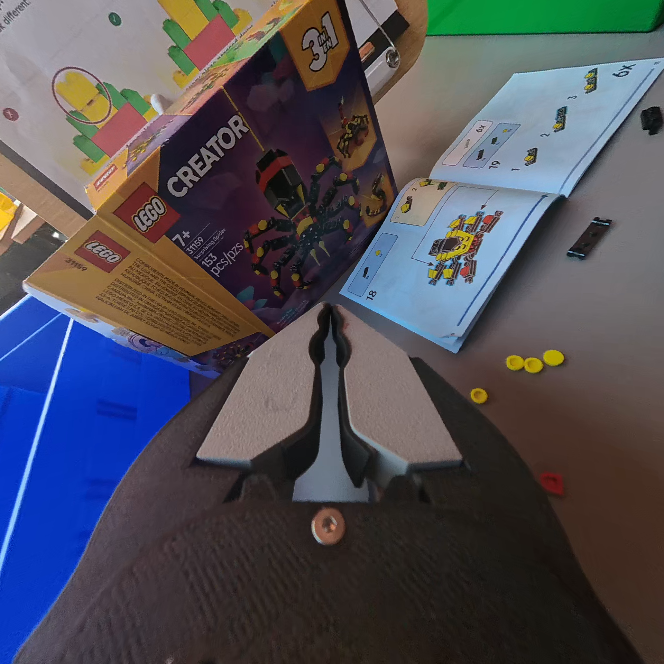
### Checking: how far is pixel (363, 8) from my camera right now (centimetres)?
about 21.7 cm

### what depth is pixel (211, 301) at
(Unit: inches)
about 7.0 in

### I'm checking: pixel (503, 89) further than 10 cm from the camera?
yes

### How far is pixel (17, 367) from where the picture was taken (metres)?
about 0.281 m

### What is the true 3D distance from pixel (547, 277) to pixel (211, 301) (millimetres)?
about 204 mm

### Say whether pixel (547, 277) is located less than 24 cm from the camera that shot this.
yes

